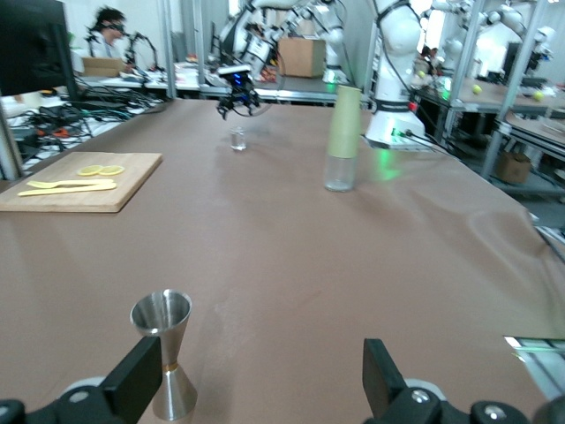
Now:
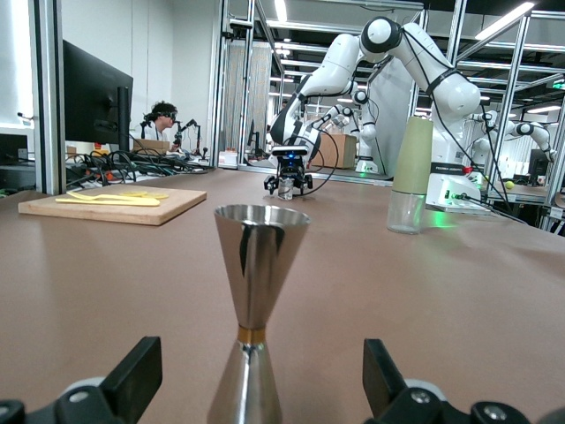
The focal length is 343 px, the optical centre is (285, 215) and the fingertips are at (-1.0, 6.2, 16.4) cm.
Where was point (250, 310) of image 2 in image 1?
[165, 356]
